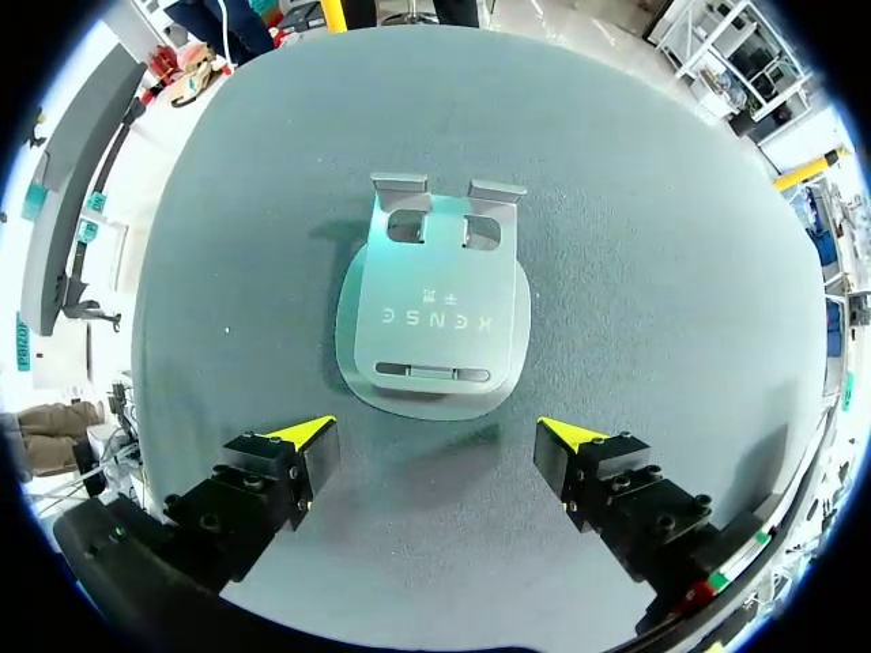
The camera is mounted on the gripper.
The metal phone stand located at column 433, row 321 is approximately 8.3 cm in width.
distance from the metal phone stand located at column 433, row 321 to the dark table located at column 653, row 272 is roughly 13.0 cm
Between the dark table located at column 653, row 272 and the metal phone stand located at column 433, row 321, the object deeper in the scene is the dark table.
